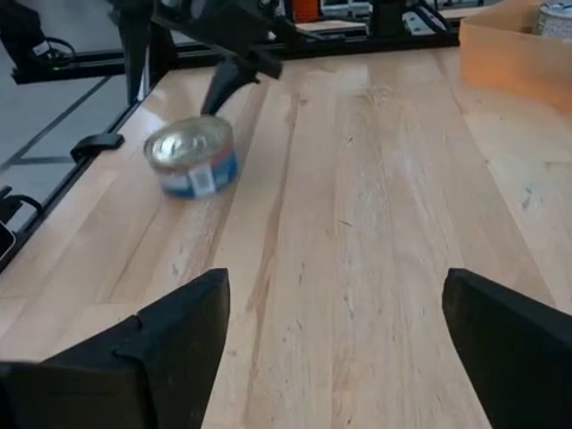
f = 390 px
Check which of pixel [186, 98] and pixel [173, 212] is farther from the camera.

Pixel [186, 98].

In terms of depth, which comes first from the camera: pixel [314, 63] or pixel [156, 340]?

Pixel [156, 340].

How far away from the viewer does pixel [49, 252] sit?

Approximately 33.4 cm.

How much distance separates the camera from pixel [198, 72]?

Approximately 61.9 cm.

